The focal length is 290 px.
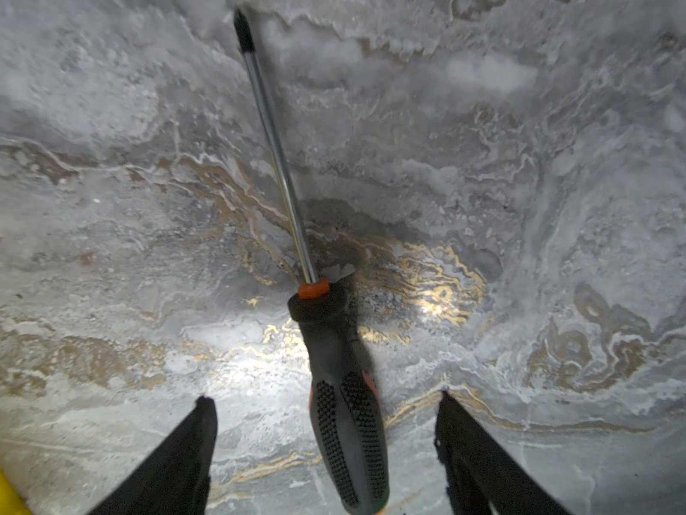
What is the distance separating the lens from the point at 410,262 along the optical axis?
0.422ft

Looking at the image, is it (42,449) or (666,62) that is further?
(42,449)

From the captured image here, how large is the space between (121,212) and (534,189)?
180 millimetres

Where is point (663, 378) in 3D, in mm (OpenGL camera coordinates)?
(142, -50, -135)

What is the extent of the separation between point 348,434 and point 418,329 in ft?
0.168

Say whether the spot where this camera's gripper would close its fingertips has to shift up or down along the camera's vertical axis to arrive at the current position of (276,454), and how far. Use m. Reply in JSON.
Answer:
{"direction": "down", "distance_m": 0.049}

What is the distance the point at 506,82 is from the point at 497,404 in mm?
133

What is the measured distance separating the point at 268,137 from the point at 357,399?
103mm

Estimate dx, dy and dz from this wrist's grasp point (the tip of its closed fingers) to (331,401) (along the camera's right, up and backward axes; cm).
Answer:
(0.0, -0.6, -2.1)

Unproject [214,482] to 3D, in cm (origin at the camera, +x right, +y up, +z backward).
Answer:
(-7.2, -11.6, -15.9)

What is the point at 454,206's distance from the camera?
0.123 meters

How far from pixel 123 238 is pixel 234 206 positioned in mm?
56

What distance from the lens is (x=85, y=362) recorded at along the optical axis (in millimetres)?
146

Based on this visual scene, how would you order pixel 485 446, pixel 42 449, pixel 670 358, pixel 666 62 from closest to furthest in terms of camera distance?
pixel 485 446 < pixel 666 62 < pixel 670 358 < pixel 42 449

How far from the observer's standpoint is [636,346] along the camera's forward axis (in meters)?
0.133

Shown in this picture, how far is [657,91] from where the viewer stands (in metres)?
0.111

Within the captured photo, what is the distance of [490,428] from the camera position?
145 mm

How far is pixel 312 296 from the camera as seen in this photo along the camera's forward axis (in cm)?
11.7

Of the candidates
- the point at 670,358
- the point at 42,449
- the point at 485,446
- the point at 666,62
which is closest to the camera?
the point at 485,446

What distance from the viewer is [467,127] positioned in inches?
4.56

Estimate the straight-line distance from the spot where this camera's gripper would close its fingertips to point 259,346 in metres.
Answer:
0.058

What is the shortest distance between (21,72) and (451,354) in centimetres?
22.3

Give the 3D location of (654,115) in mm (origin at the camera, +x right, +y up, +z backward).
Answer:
(117, 50, -113)

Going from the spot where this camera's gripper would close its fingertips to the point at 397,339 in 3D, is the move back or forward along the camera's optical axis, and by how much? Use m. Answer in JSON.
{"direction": "forward", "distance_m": 0.042}

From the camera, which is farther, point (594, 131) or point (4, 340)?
point (4, 340)

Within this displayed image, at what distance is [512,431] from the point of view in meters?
0.145
